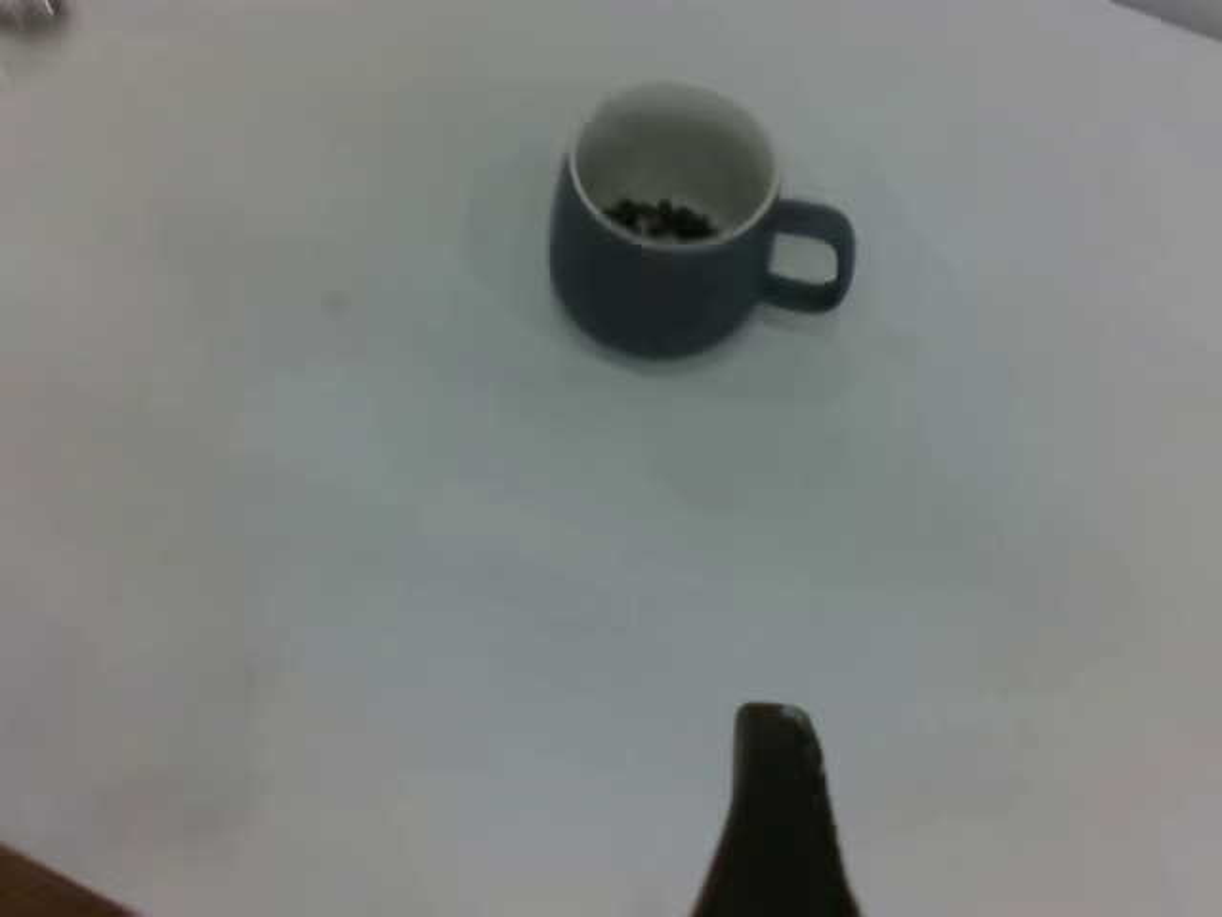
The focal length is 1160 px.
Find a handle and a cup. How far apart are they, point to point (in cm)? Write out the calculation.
Handle: at (816, 220), depth ≈ 47.5 cm
Cup: at (680, 144), depth ≈ 47.0 cm
Gap across the image ≈ 6.3 cm
Depth gap = 47.5 - 47.0 = 0.5 cm
Straight-line distance = sqrt(gap across the image^2 + depth gap^2) = sqrt(6.3^2 + 0.5^2) = 6.3 cm
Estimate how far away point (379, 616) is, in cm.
44.3
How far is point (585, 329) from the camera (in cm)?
49.3
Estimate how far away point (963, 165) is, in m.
0.545
